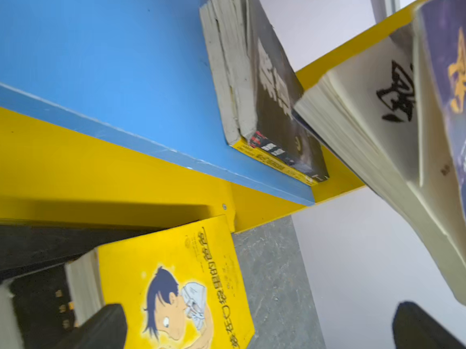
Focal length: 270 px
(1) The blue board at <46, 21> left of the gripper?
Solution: Yes.
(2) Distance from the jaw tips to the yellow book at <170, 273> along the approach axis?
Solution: 105 millimetres.
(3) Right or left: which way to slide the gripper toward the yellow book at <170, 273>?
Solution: Left.
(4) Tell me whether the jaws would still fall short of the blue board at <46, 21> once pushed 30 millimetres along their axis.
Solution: Yes.
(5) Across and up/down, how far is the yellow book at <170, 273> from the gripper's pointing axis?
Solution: Left by 67 millimetres; down by 90 millimetres.
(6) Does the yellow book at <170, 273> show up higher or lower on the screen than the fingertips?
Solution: Higher.
